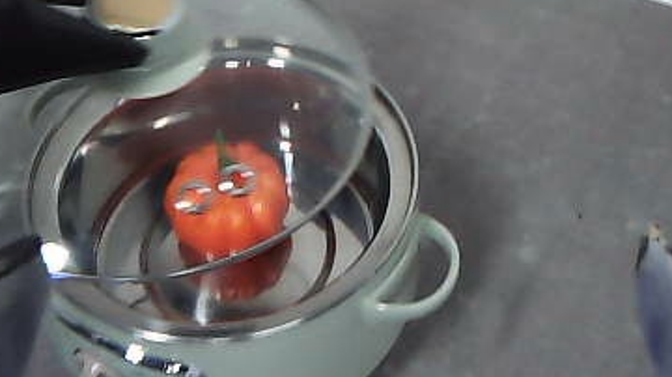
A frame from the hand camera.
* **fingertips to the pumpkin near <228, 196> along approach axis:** 14.0 inches.
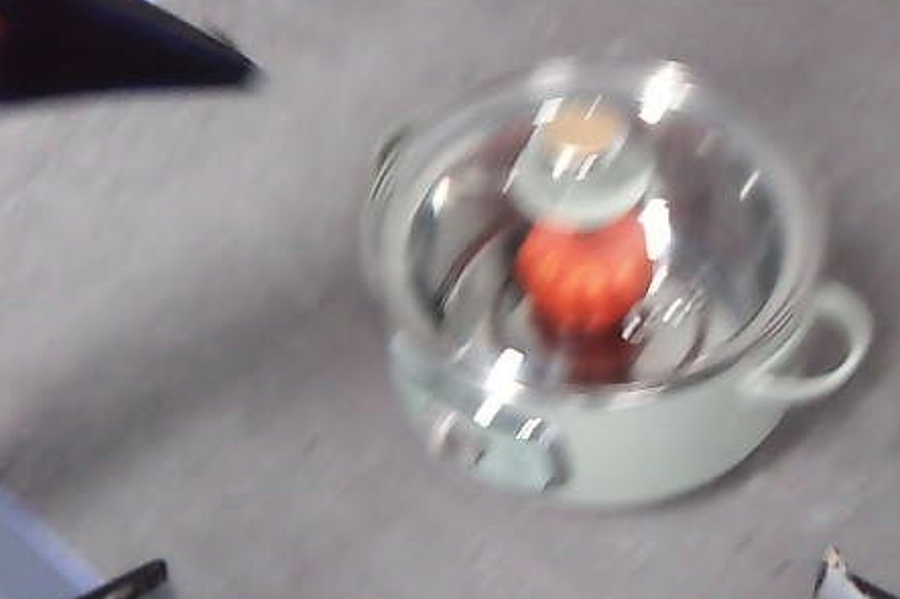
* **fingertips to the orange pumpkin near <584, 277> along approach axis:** 15.2 inches.
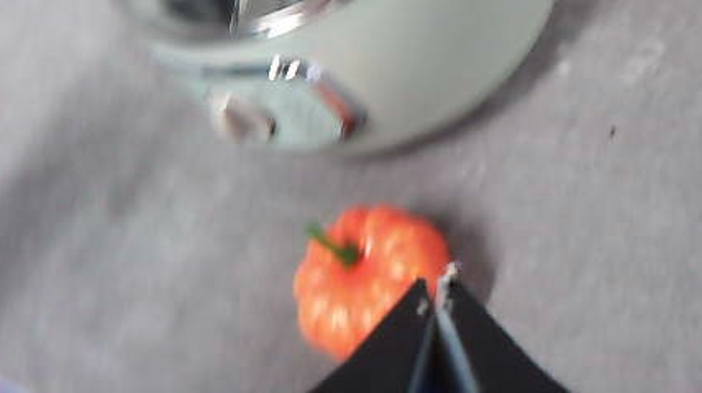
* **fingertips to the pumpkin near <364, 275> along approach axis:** 7.7 inches.
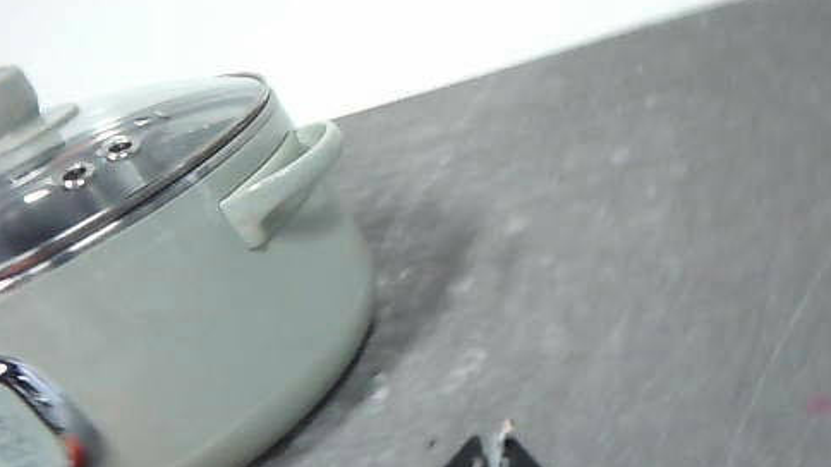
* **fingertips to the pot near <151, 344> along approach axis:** 6.6 inches.
